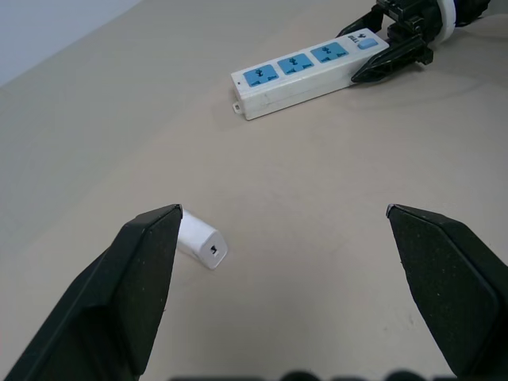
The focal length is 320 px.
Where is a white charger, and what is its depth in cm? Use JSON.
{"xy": [200, 240], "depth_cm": 22.7}
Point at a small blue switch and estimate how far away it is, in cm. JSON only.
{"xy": [367, 43], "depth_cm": 33.2}
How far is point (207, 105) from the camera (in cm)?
38.8
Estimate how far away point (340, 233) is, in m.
0.244
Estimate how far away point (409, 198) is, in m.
0.250
